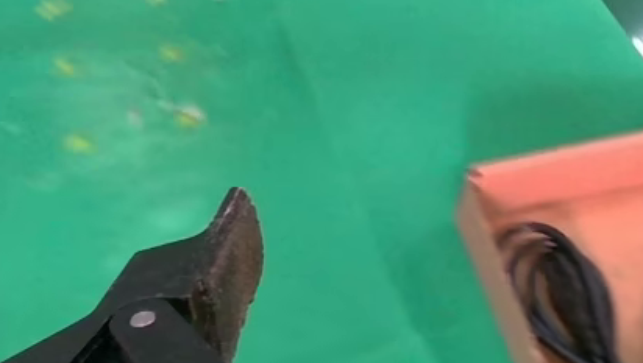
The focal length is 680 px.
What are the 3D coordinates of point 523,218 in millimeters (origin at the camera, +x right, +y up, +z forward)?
(118, -22, 387)

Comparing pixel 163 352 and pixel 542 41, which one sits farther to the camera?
pixel 542 41

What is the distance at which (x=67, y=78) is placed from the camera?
0.438 m

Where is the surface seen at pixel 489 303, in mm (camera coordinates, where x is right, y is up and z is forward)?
(93, -67, 368)

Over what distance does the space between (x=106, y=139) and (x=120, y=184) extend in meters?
0.034

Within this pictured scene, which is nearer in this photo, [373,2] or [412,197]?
[412,197]

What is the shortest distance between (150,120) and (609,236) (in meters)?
0.284

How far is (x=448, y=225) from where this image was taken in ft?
1.304

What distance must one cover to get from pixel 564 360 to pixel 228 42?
0.964 ft

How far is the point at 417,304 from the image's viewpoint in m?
0.366

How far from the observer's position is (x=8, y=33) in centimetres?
45.5

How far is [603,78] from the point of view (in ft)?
1.597

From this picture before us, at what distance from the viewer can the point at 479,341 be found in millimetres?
356

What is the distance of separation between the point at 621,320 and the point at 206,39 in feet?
1.038

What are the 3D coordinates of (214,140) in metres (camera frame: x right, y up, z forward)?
(-0.062, 0.024, 0.418)

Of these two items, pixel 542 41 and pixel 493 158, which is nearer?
pixel 493 158

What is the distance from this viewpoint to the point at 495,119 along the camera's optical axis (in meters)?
0.452

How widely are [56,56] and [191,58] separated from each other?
0.260 ft

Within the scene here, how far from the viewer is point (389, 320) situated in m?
0.360

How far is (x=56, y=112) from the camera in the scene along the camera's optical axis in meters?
0.421

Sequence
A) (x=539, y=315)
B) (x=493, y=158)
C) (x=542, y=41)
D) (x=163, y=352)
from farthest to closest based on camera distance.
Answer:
(x=542, y=41), (x=493, y=158), (x=539, y=315), (x=163, y=352)

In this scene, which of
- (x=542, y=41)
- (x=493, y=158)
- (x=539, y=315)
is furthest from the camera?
(x=542, y=41)
